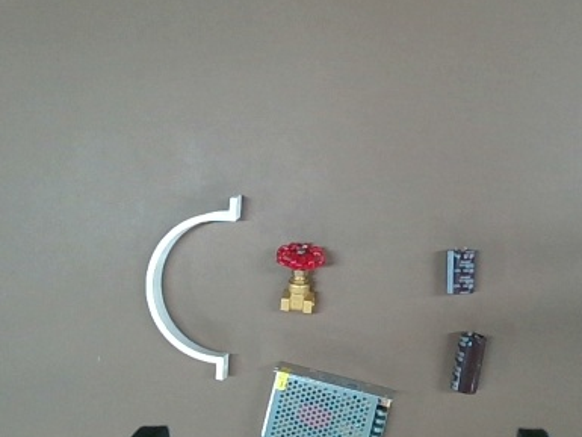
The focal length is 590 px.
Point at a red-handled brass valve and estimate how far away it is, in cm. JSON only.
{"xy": [300, 256], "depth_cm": 61.4}
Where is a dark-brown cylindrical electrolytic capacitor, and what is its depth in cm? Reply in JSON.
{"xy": [470, 350], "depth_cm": 62.4}
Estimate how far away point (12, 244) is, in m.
0.651
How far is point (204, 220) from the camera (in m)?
0.634
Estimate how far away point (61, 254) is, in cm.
65.1
